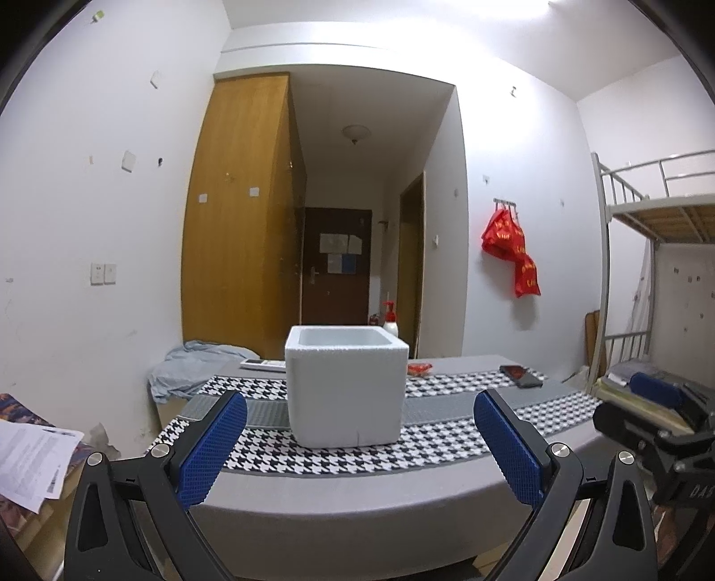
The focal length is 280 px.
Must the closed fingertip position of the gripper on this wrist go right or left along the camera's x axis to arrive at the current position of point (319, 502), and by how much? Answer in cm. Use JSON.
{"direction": "left", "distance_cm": 4.7}

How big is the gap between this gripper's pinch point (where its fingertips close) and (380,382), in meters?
0.263

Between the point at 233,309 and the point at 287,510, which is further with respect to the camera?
the point at 233,309

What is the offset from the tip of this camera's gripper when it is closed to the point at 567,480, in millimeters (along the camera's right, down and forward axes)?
(59, 13, -80)

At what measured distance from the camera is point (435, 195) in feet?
7.012

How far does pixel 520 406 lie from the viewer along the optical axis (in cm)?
50.4

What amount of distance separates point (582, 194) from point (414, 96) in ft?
5.705

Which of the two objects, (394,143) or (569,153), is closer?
(569,153)

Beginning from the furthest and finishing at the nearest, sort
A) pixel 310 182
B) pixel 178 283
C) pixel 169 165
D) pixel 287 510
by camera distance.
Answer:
pixel 310 182 > pixel 178 283 > pixel 169 165 > pixel 287 510

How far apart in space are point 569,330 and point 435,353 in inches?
47.97

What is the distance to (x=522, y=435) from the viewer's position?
74 millimetres

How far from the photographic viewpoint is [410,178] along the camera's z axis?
277.6cm

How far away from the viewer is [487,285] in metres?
1.676

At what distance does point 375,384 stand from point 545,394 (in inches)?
19.00

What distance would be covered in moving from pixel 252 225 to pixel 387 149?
219.9 cm

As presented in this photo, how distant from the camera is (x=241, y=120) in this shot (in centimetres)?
143.9

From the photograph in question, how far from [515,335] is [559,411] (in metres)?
1.472

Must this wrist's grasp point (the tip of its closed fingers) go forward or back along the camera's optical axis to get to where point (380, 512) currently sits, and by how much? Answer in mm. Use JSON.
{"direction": "forward", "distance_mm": 127}

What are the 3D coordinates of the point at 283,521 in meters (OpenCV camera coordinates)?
(-0.086, 0.238, 0.237)

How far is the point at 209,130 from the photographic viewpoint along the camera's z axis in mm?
1411

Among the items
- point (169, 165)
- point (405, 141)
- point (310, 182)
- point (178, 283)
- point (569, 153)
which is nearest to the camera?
point (169, 165)

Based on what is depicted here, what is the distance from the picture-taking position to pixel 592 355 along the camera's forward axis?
1803 mm

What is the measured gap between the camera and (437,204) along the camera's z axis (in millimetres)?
2092

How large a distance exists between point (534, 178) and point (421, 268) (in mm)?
1384

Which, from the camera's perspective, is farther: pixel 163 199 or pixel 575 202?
pixel 575 202

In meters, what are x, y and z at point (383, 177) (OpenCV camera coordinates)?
(0.367, -2.079, 3.906)

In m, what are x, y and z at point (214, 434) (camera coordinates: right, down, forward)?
(-0.052, 0.044, 0.082)
